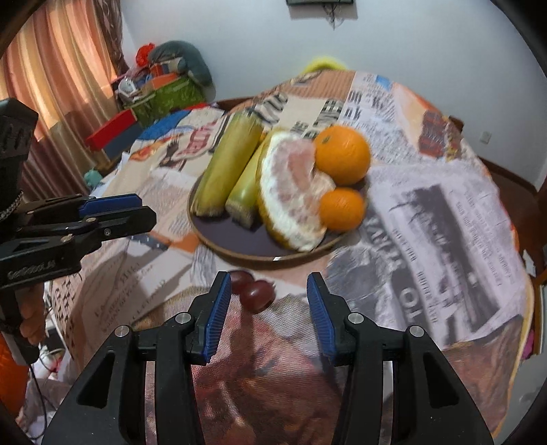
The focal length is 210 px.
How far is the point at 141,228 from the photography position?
129mm

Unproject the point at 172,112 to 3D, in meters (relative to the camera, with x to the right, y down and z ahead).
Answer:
(-0.554, -0.669, 1.011)

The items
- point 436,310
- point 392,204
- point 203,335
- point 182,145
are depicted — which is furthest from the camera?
point 182,145

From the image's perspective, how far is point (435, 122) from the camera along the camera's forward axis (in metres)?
0.324

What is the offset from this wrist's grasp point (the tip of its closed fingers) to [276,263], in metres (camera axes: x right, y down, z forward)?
(0.006, -0.007, 0.044)

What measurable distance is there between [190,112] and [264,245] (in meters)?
1.031

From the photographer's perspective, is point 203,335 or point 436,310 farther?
point 436,310

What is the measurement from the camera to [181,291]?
16.6 cm

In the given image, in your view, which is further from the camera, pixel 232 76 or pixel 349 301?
pixel 232 76

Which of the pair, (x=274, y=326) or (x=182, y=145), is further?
(x=182, y=145)

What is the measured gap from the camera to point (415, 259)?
147 mm

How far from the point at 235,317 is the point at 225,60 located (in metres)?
1.695

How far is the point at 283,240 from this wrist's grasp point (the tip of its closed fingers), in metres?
0.044

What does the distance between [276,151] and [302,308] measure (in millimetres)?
130

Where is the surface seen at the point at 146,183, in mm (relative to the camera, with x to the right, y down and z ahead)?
(-181, -65, 277)

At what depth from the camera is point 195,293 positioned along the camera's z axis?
6.47 inches

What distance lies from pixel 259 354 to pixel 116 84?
6.996 ft

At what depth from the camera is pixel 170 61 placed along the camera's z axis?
3.625ft

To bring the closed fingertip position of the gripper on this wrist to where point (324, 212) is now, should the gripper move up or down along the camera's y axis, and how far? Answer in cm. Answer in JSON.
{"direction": "up", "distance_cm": 4.8}

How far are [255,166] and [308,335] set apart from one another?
15.5 cm

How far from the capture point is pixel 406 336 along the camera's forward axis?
0.062 meters

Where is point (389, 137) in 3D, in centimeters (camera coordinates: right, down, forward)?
(20.1, -14.9, 28.5)

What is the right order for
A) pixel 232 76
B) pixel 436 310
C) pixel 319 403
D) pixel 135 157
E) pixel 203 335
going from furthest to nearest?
pixel 232 76 → pixel 135 157 → pixel 436 310 → pixel 319 403 → pixel 203 335

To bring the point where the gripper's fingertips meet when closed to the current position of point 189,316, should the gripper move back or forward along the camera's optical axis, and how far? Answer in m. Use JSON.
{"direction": "back", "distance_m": 0.052}

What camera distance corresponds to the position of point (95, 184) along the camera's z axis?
1.193 metres

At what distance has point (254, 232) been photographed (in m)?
0.197

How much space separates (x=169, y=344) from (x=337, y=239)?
0.461 feet
